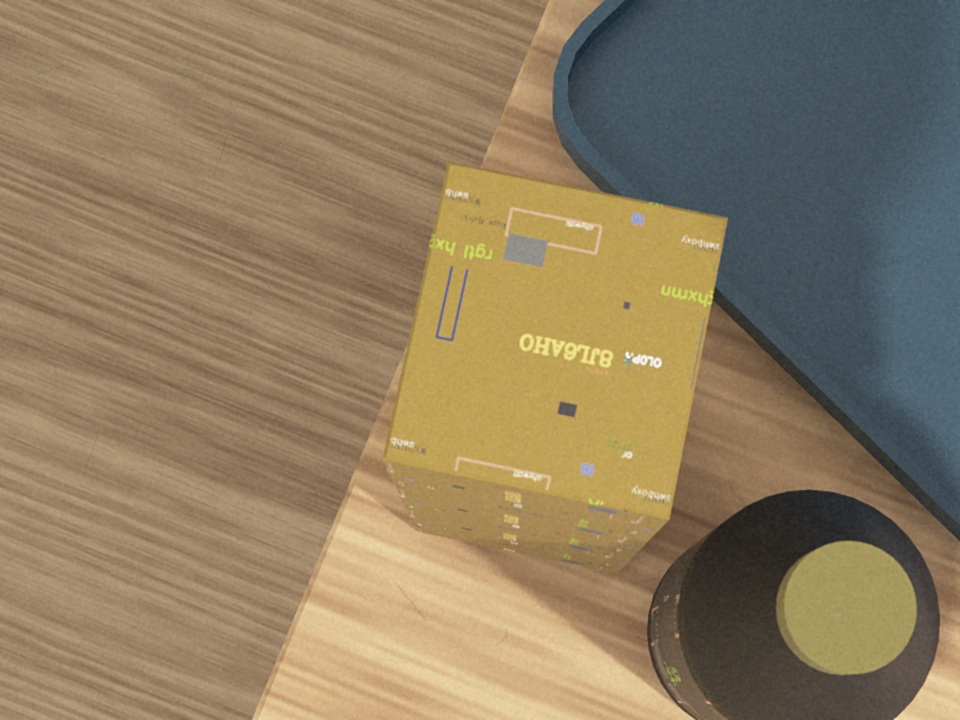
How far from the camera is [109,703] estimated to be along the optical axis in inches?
52.66

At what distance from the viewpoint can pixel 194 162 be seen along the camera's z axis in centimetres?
140.2

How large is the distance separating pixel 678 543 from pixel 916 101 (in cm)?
16.7

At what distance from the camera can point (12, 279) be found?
4.555ft

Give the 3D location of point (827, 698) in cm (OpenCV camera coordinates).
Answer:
(8.4, 8.2, 47.2)

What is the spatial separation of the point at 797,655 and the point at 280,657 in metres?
0.219

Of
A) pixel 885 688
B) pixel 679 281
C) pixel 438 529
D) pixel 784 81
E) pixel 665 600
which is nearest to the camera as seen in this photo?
pixel 679 281

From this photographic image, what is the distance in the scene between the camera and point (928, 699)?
61.7cm

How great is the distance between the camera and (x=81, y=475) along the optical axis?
1364 millimetres

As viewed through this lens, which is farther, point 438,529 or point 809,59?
point 809,59

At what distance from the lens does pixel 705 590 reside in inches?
19.34

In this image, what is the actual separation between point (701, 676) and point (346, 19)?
39.06 inches

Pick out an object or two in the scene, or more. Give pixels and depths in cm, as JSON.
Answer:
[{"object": "box", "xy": [551, 367], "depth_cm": 43.8}]

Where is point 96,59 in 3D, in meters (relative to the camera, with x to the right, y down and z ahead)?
(-0.277, -0.217, 1.415)

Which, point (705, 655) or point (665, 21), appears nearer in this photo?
point (705, 655)

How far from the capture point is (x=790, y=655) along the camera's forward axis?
46.4 centimetres

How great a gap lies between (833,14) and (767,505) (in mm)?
221

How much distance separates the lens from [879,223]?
2.100ft
